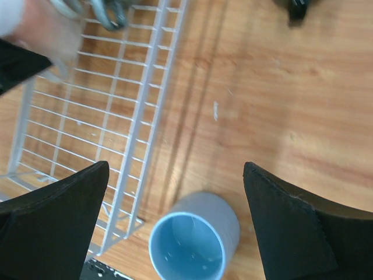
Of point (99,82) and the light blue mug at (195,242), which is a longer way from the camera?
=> point (99,82)
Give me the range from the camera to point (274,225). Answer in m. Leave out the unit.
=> 0.099
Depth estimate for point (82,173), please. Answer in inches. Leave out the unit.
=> 4.6
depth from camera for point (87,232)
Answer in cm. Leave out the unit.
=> 11.9
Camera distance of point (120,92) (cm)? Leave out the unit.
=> 38.3
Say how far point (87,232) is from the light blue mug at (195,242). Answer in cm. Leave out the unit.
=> 24.5
